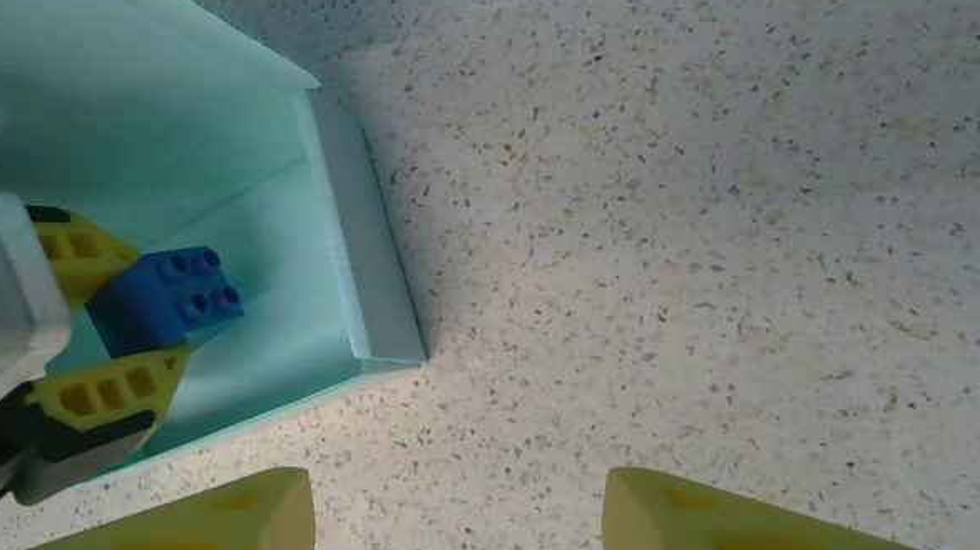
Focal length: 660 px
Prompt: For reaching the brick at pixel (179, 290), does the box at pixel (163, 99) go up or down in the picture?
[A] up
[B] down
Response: [B]

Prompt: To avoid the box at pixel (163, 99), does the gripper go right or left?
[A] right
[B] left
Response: [A]

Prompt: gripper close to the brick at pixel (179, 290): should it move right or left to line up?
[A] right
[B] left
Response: [B]

